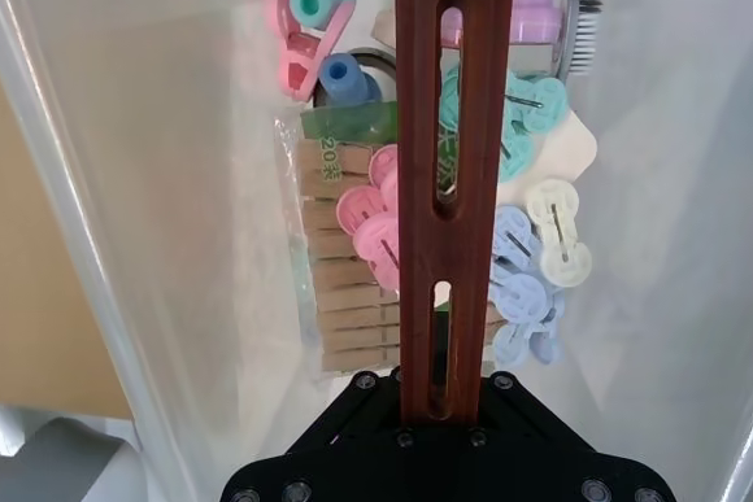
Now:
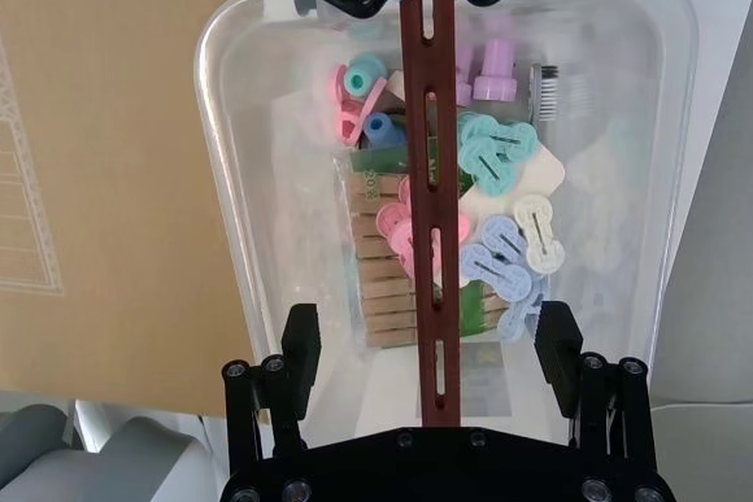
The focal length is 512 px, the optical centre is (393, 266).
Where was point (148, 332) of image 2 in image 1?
[75, 328]
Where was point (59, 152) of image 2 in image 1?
out of view
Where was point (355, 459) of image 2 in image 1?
on the gripper
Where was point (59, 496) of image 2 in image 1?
out of view
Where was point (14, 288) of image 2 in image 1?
out of view
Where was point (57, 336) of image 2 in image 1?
out of view
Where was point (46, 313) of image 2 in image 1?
out of view
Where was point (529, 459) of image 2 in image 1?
on the gripper
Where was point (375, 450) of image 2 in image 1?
on the gripper
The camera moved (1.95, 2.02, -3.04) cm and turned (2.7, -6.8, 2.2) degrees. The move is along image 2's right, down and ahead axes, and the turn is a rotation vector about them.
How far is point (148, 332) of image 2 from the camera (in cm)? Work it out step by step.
In image 1: (75, 328)
Lens distortion: small
Without the rotation = (75, 328) rotated by (-2.7, 6.8, -2.2) degrees = (155, 358)
Parallax in y = 358 - 332 = 26 px
Pixels from centre = 358 - 266 = 92 px
Depth = (focal length × move down - pixels from centre × move ahead) / parallax = (512 × 2.02 - 92 × (-3.04)) / 26 = (1034.24 - (-279.68)) / 26 = 1313.92 / 26 = 50.5 cm
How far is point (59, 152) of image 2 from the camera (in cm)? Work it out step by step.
In image 1: out of view, so can't triangulate
Depth by eye ≈ 43.0 cm
